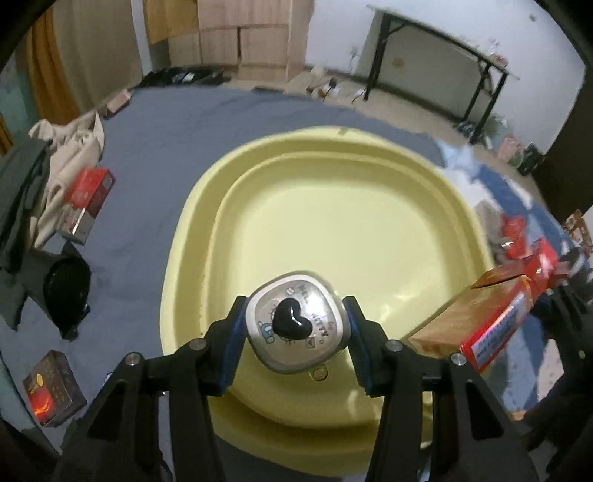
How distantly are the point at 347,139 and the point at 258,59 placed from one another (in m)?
1.58

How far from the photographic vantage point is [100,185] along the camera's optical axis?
0.586 ft

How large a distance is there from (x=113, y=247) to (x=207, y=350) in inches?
6.87

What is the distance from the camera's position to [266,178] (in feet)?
0.63

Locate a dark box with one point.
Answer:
[52,393]

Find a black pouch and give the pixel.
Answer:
(67,286)

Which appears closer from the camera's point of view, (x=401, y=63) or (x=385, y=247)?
(x=385, y=247)

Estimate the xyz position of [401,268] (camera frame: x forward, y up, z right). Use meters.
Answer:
(0.174, -0.020, 0.090)

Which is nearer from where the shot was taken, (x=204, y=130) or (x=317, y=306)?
(x=317, y=306)

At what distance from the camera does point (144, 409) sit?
0.149 ft

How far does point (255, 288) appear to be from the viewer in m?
0.16

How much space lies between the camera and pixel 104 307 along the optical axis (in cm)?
14.5

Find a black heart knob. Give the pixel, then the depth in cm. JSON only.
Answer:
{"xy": [297, 322], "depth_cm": 8.8}

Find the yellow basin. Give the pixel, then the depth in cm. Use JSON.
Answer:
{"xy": [334, 208], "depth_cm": 19.6}

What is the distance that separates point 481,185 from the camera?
0.734 feet

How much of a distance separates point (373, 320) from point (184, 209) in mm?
162

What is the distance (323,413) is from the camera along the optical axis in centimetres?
11.8

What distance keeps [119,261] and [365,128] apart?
32.1 centimetres

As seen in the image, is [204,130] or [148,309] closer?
[148,309]

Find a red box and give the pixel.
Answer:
[89,193]

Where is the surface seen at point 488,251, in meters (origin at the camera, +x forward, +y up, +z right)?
(0.153, -0.006, 0.181)

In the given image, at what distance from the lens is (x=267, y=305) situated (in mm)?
95
